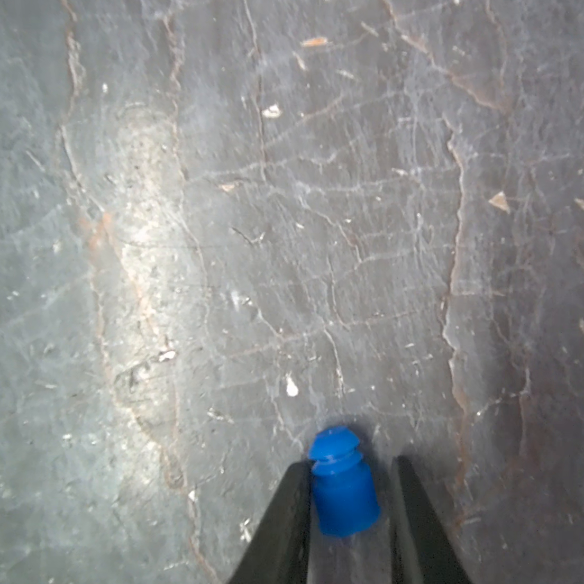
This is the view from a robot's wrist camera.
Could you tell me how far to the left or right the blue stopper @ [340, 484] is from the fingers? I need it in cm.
left 0.2 cm
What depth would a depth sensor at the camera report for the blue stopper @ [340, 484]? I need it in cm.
about 9.2 cm
